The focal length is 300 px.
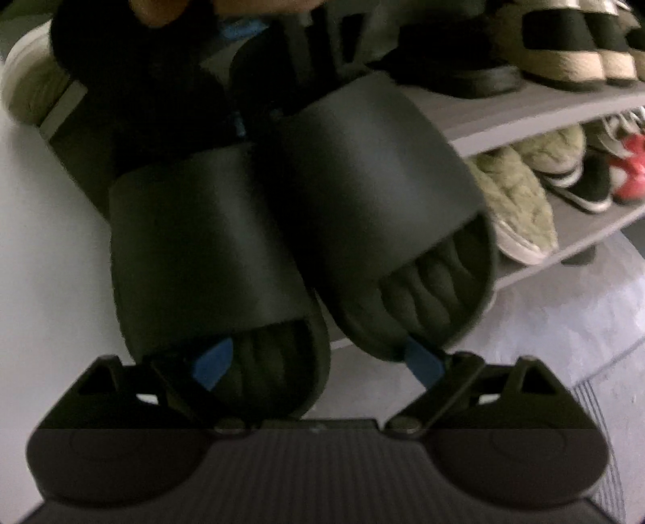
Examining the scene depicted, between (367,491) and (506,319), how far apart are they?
538mm

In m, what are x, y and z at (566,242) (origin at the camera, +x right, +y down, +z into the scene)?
(0.326, -0.034, 0.296)

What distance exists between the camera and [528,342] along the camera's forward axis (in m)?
0.414

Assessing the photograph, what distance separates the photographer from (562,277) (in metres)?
0.452

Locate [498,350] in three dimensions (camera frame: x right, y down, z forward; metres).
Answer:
(0.306, 0.140, 0.435)

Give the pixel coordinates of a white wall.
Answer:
(40, 242)

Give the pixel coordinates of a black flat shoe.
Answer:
[464,77]

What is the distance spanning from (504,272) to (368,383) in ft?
1.012

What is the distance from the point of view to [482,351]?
449mm

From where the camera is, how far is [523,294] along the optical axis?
47.7 cm

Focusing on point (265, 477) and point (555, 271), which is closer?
point (265, 477)

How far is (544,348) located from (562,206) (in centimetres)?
23.6

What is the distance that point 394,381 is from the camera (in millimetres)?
488

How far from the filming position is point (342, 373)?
1.786ft

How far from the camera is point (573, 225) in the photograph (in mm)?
301

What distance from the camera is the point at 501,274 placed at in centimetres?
32.0

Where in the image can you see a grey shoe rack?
(504, 117)

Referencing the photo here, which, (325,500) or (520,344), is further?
(520,344)
